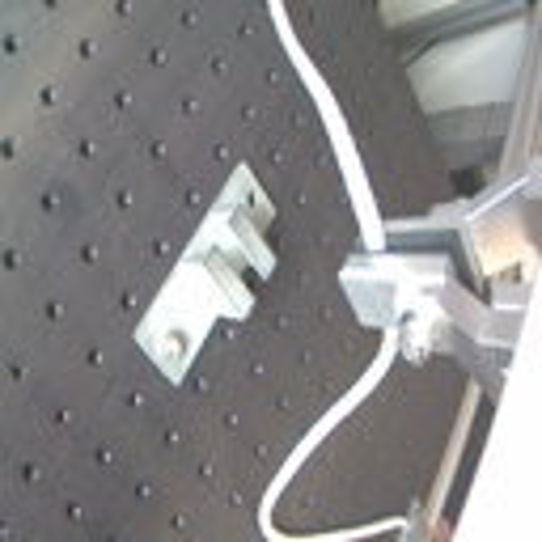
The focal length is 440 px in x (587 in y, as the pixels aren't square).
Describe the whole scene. A dark board covered in a grid of small holes fills most of the view, with a metal bracket that has two raised prongs fixed to it. On the right, metal gripper parts are around a white cord that runs down from the top and curves near the bottom. A bright white area and other pale structures show at the right edge.
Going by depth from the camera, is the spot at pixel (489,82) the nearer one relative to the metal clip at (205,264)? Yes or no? no
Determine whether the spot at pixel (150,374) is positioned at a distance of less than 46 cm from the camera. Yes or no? yes
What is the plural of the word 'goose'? Geese
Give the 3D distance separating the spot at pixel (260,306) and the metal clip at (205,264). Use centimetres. 5.9 cm
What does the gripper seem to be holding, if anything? A white cable
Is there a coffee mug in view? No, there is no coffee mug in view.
